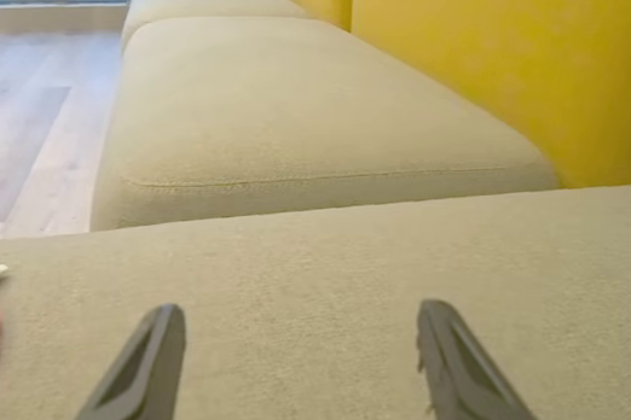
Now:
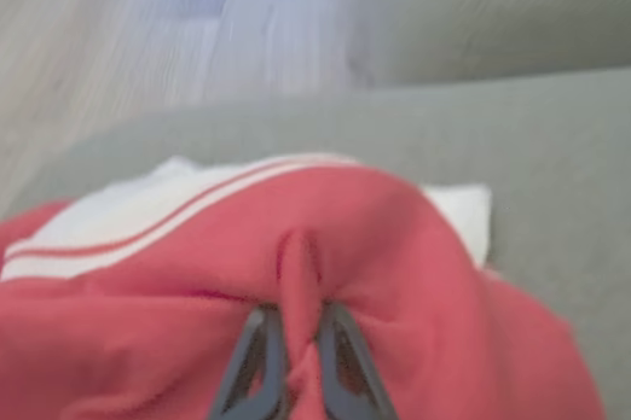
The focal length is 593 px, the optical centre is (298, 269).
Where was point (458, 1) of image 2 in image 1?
[114, 192]
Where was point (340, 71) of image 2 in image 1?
hidden
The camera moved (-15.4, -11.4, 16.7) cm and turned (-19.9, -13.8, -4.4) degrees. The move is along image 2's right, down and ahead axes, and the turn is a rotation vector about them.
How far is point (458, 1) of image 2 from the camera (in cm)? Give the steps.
Same point in image 1: (114, 192)
Lens distortion: small
Without the rotation = (114, 192) rotated by (19.9, 13.8, 4.4) degrees = (267, -39)
Parallax in x = 267 - 458 = -191 px
Pixels from centre = 267 - 298 = -31 px
Depth = (focal length · move right - pixels from centre · move ahead) / parallax = (593 · (-15.4) - (-31) · 16.7) / (-191) = (-9132.2 - (-517.7)) / (-191) = -8614.5 / (-191) = 45.1 cm
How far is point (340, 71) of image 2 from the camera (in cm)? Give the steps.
Same point in image 1: hidden, so can't triangulate
Depth by eye ≈ 96.2 cm
